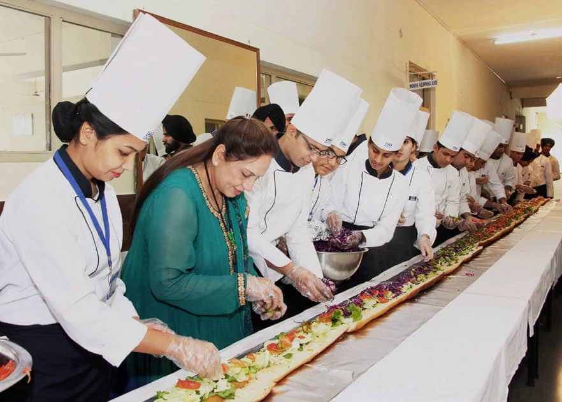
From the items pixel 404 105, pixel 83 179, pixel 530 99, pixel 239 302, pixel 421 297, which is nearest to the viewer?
pixel 83 179

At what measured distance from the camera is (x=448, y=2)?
7250 millimetres

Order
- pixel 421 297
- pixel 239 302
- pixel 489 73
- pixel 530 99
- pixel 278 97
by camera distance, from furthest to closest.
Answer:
1. pixel 530 99
2. pixel 489 73
3. pixel 278 97
4. pixel 421 297
5. pixel 239 302

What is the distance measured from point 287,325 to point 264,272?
449 millimetres

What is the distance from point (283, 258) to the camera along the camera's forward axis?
202 centimetres

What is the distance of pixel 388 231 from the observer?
2881 mm

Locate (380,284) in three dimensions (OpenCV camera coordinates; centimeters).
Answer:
(46, 39, 227)

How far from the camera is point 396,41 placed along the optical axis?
21.7 ft

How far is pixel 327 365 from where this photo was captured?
4.83 ft

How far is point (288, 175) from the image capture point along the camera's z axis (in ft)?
7.45

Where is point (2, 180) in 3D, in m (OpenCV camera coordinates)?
(-1.24, -0.09, 2.19)

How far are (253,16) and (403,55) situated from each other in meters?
3.81

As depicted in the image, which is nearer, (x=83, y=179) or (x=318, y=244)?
(x=83, y=179)

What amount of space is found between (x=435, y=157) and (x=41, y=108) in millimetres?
3229

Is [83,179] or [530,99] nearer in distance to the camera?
[83,179]

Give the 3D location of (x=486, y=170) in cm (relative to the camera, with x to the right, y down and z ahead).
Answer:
(269, -40, 646)

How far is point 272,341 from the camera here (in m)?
1.61

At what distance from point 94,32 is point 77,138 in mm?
1662

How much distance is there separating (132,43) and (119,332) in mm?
729

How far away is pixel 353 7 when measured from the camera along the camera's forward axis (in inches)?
209

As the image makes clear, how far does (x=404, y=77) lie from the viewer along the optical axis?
6.98m

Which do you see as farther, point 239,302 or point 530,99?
point 530,99

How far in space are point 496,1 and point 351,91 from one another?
5880 mm
